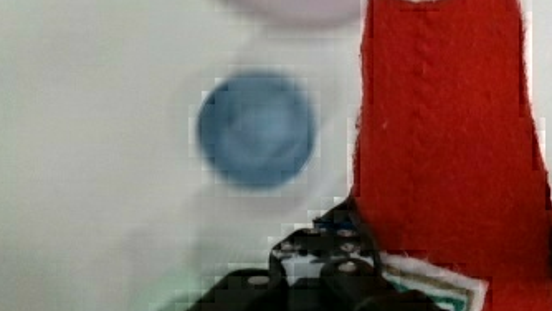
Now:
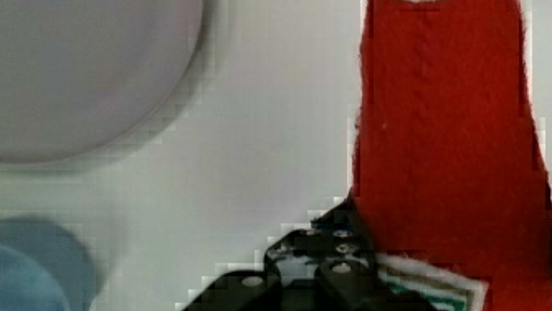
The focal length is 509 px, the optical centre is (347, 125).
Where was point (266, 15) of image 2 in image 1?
[116, 117]
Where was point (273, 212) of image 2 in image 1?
[99, 262]
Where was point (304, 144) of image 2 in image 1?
[129, 216]
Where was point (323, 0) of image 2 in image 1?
[158, 112]
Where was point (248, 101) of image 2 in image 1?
[93, 179]
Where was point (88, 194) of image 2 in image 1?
out of view
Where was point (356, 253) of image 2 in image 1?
on the gripper
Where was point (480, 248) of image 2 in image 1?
moved
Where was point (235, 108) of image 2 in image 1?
[83, 183]
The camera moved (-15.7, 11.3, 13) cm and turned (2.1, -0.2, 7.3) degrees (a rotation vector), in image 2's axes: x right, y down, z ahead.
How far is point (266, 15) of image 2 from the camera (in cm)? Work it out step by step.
In image 1: (116, 117)
Lens distortion: small
Corrected for the turn = (116, 117) rotated by (-2.1, 0.2, -7.3) degrees = (120, 165)
Shift in y = 165 - 15 = 150 px
Pixels from centre = 165 - 125 = 40 px
Depth = (focal length * move down - pixels from centre * move ahead) / shift = (509 * 11.3 - 40 * 13) / 150 = (5751.7 - 520) / 150 = 5231.7 / 150 = 34.9 cm
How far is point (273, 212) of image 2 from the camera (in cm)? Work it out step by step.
In image 1: (99, 262)
Lens distortion: small
Corrected for the turn = (99, 262) rotated by (-2.1, 0.2, -7.3) degrees = (119, 313)
Shift in x = 119 - 273 = -154 px
Pixels from centre = 119 - 347 = -228 px
Depth = (focal length * move right - pixels from centre * move ahead) / shift = (509 * (-15.7) - (-228) * 13) / (-154) = (-7991.3 - (-2964)) / (-154) = -5027.3 / (-154) = 32.6 cm
